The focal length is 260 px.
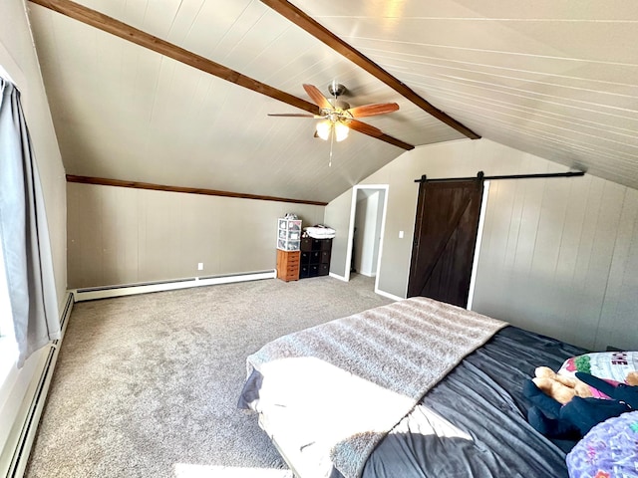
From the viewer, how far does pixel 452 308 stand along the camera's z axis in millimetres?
2578

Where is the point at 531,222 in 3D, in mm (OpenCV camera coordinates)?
(2650, -205, 3215)

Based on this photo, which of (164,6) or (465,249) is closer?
(164,6)

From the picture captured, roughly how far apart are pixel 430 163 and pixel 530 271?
6.87 feet

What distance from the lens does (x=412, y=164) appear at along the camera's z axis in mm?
4469

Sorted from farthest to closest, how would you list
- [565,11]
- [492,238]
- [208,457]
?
[492,238]
[208,457]
[565,11]

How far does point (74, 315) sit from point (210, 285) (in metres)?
1.88

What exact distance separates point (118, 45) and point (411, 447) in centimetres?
324

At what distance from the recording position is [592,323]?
9.25 feet

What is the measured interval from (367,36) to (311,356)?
79.2 inches

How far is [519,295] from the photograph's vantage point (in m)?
3.31

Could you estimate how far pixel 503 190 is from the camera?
3.46 m

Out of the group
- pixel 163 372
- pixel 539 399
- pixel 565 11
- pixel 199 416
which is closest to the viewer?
pixel 565 11

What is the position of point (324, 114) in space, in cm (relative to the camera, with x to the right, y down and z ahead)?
(5, -121, 249)

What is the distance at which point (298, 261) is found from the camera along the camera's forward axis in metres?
5.45

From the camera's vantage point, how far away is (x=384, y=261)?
4.91 metres

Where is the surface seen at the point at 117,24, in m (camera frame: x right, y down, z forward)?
(-1.49, -1.59, 1.91)

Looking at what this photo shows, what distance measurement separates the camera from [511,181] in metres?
3.39

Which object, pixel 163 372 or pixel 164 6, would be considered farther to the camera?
pixel 163 372

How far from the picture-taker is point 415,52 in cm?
157

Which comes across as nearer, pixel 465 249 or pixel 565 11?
pixel 565 11

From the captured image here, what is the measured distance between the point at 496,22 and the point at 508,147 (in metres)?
3.09

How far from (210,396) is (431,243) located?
3602mm
